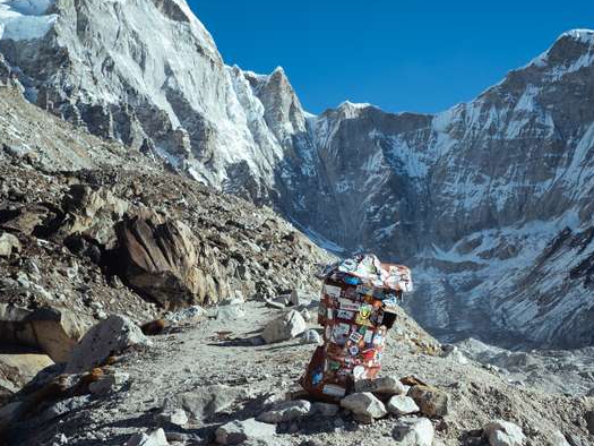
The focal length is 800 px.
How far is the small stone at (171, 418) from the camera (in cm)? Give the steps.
Opposite edges: (157, 416), (189, 422)
True span ≈ 36.5 cm
Span in pixels = √((189 − 157)² + (422 − 416)²) = 33 px
Depth = focal length × true span / span in pixels = 800 × 36.5 / 33 = 884.8 cm
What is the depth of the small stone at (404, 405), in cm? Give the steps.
Opposite edges: (386, 407), (419, 407)
True span ≈ 37.6 cm
Span in pixels = 419 − 386 = 33 px
Depth = focal length × true span / span in pixels = 800 × 37.6 / 33 = 911.5 cm
